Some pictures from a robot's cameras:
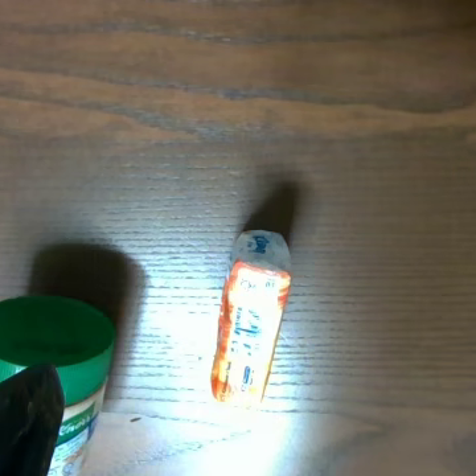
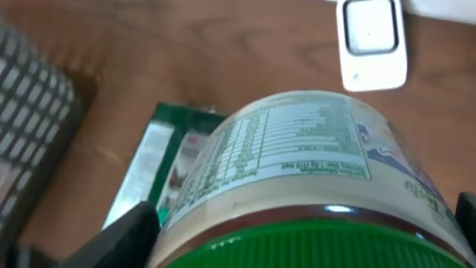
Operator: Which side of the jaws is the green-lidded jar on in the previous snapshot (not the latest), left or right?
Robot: Left.
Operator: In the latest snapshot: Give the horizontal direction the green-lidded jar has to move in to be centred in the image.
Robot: Left.
